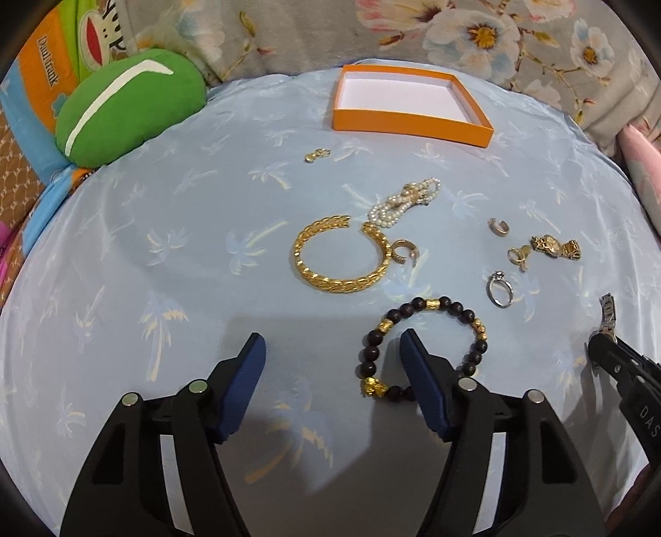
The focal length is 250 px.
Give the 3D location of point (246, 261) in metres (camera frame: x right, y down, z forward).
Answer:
(-0.055, -0.005, 0.159)

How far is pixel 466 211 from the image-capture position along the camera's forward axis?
18.4 centimetres

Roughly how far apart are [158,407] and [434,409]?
0.095 m

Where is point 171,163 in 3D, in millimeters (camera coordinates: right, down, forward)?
(-204, -135, 260)

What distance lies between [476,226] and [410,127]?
0.163m

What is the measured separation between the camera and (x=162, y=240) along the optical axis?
0.175 m

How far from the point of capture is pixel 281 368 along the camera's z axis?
11.7 centimetres

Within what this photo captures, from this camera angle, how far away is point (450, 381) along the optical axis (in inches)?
2.99

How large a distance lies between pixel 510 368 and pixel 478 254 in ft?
0.269

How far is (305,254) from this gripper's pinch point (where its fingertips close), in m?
0.055

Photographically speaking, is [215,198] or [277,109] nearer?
[215,198]

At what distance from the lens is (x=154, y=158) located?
281 mm

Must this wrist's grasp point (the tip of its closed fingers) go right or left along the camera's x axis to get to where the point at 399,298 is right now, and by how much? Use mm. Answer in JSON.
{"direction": "right", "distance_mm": 39}

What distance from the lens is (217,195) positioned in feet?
0.680

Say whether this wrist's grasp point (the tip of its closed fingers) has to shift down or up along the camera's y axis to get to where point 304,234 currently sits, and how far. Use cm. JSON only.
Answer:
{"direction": "up", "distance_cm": 5.7}

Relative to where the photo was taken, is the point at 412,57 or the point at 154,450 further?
the point at 412,57

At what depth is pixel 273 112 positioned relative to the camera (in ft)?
1.078

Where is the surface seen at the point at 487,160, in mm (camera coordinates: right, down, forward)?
(189, -130, 244)

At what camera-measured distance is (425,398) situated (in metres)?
0.080

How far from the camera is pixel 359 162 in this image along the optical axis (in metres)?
0.230

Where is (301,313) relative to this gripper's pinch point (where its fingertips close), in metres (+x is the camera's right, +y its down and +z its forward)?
(-0.015, -0.010, 0.005)

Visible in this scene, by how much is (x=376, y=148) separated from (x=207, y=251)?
19.8 centimetres

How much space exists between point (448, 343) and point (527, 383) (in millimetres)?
59

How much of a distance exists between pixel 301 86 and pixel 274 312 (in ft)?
1.351

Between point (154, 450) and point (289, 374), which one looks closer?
point (154, 450)

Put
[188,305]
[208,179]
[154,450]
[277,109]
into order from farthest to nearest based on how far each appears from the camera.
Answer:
1. [277,109]
2. [208,179]
3. [188,305]
4. [154,450]

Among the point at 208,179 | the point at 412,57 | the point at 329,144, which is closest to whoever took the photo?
the point at 208,179
